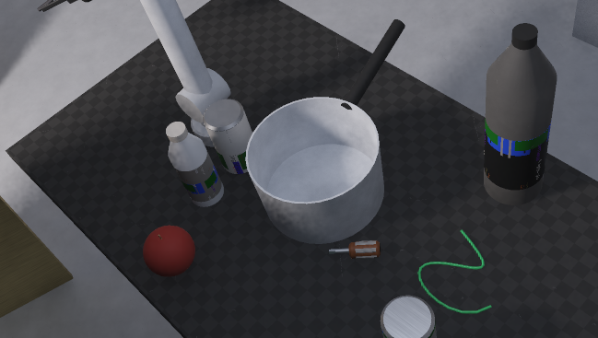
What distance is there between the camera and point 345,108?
111.5cm

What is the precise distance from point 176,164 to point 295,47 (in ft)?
1.298

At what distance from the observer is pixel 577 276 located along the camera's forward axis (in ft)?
3.234

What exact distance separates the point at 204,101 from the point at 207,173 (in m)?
0.125

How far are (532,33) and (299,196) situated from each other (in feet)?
1.507

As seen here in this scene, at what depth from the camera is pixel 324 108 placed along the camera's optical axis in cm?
113.4

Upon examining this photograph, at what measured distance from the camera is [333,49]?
4.411ft

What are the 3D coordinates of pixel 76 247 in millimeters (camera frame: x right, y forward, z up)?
(-604, 1977, -212)

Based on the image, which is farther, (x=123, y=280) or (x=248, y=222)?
(x=123, y=280)

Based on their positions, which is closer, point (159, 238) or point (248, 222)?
point (159, 238)

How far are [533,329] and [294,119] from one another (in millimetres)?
476

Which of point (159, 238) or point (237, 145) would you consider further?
point (237, 145)

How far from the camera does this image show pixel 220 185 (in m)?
1.175

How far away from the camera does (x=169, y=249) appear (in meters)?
1.061

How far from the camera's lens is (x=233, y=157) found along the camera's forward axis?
1.164m

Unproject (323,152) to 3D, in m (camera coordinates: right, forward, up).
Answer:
(0.041, 1.196, 0.028)

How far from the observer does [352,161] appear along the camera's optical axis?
117.3cm
